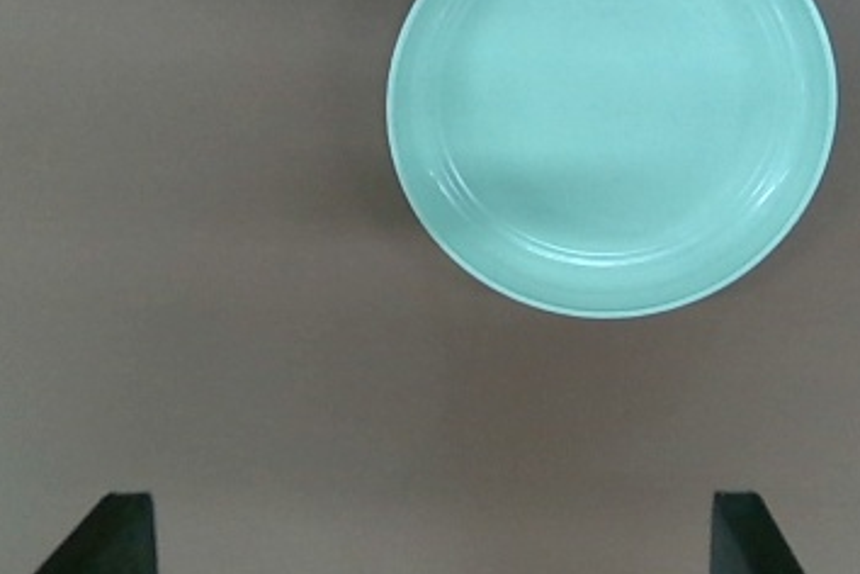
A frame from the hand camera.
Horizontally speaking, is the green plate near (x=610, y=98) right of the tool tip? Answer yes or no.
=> yes
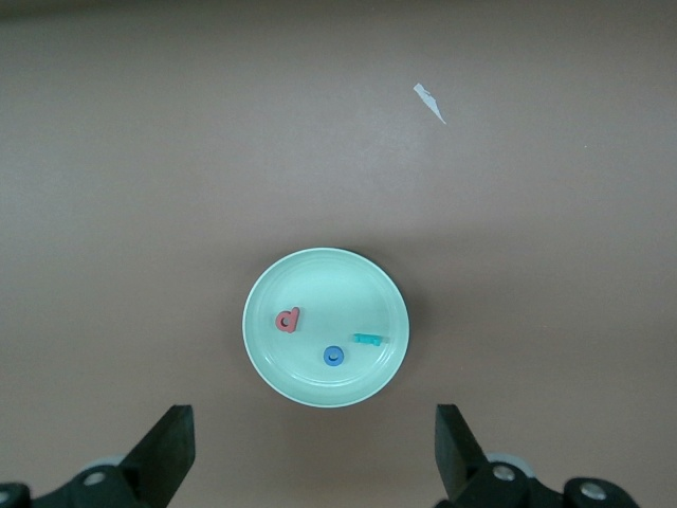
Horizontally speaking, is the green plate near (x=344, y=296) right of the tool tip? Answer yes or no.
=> yes
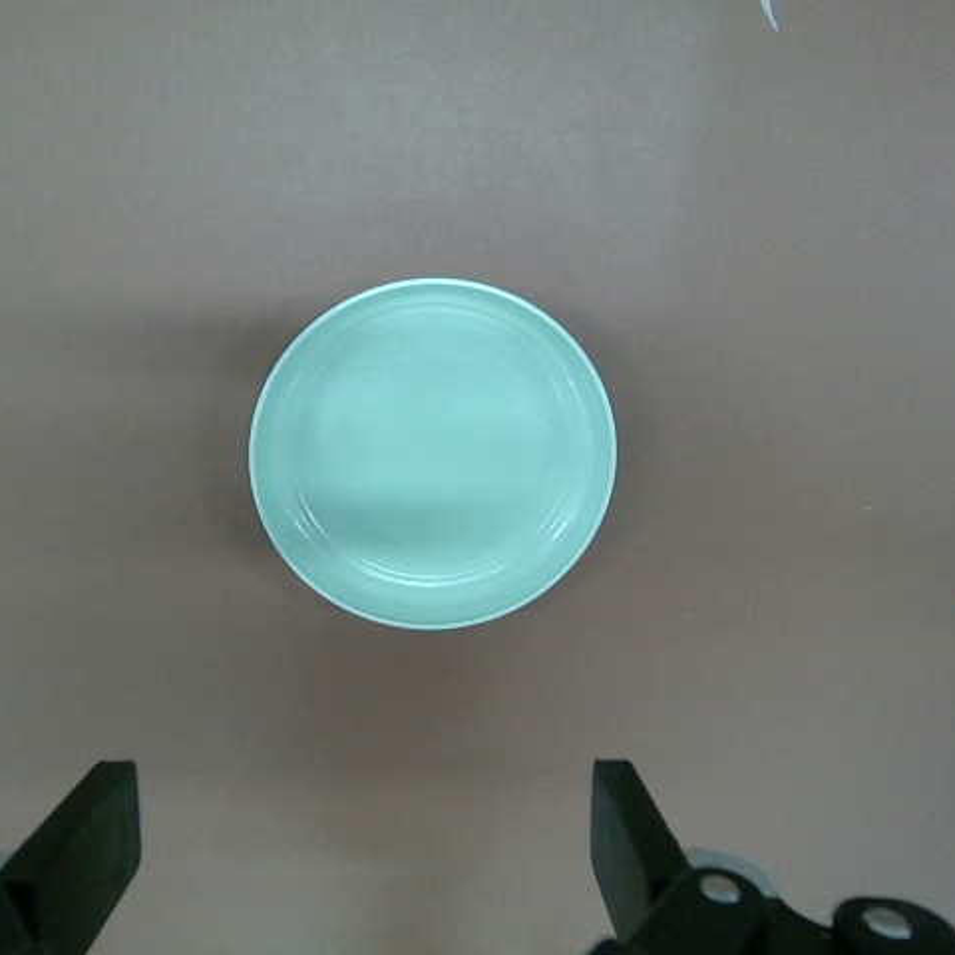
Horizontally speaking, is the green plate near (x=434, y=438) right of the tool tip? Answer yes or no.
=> yes
